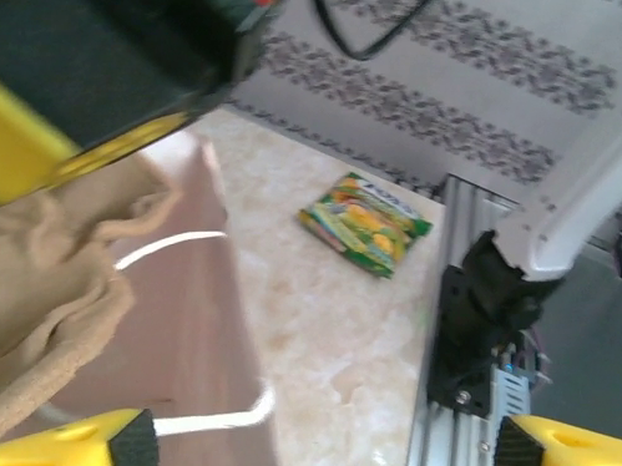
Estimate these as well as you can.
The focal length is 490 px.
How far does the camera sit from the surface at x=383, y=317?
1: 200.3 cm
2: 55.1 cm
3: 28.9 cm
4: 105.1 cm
2
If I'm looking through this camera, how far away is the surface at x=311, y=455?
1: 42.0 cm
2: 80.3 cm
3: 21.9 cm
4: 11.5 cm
1
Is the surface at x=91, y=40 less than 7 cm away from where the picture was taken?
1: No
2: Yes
1
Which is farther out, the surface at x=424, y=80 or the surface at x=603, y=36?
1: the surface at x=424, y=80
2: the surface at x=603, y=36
1
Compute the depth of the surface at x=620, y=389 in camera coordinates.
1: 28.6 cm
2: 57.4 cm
2
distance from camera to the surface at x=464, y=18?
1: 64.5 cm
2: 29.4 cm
1
